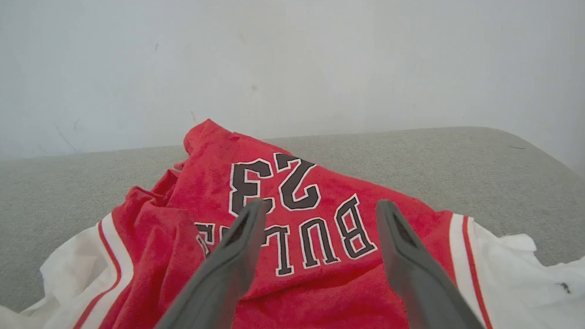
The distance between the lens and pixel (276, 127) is 59.7 cm.
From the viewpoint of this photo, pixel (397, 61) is 52.5 cm away.
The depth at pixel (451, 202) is 27.8 cm.
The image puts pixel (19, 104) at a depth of 57.7 cm.
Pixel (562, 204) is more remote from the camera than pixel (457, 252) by 7.5 cm.
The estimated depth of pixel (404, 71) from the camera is 53.4 cm.
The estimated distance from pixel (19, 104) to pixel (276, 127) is 48.0 cm.
